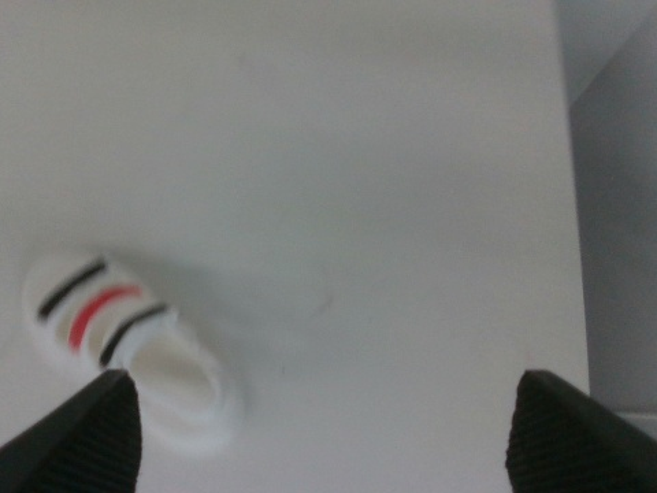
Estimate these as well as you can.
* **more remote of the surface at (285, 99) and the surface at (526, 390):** the surface at (285, 99)
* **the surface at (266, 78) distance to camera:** 420 mm
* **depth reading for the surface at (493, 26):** 485 mm
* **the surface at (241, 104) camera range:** 405 mm
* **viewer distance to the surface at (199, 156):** 382 mm
